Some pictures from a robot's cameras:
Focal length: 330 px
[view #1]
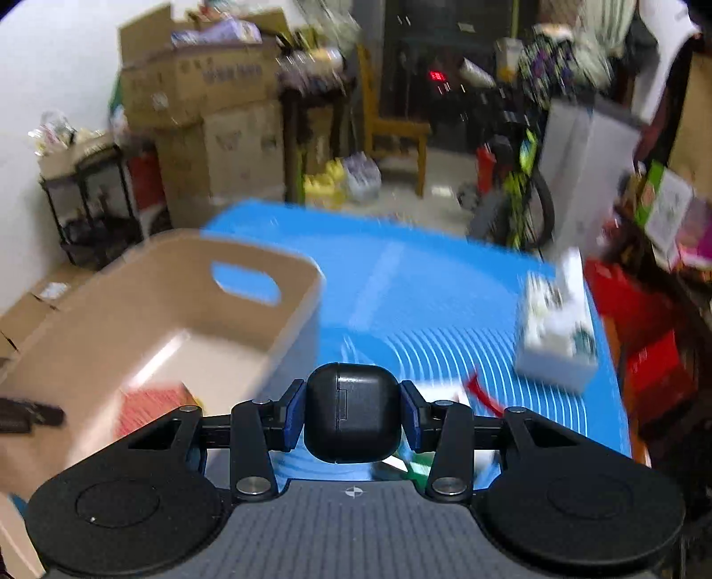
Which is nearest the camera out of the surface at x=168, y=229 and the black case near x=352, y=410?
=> the black case near x=352, y=410
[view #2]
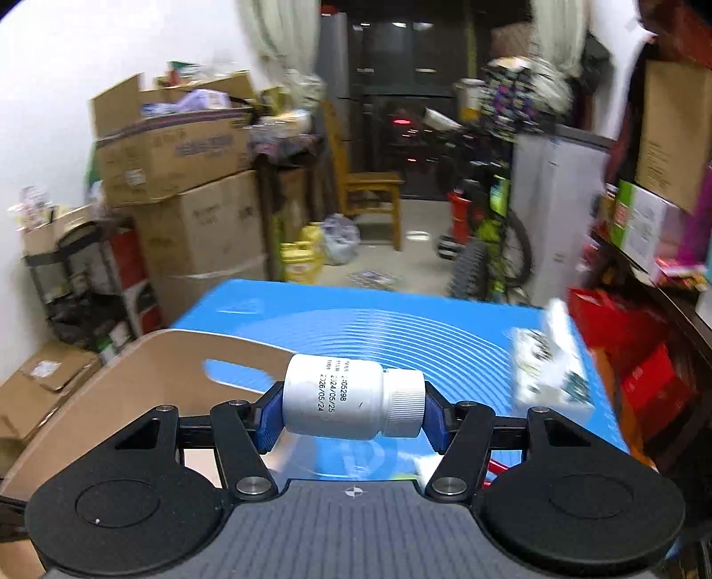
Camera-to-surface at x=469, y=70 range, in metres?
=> 2.275 meters
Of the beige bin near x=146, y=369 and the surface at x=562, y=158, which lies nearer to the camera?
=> the beige bin near x=146, y=369
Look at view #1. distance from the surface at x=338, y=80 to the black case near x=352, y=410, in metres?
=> 1.650 meters
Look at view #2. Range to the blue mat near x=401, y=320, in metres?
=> 0.522 meters
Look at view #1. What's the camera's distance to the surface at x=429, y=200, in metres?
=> 1.873 meters
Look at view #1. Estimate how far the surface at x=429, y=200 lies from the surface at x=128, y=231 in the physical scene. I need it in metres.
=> 1.590 meters
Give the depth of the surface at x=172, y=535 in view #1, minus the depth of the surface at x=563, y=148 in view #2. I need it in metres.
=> -0.967 meters
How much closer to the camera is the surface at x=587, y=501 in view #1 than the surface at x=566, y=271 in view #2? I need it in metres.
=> 1.198 meters
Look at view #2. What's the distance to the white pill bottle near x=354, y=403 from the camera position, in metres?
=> 0.112 meters
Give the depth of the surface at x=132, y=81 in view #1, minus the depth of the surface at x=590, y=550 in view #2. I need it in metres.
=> 0.581 meters
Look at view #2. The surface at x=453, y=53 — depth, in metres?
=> 2.241 meters
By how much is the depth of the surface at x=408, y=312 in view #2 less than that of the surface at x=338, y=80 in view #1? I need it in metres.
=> 0.763 meters
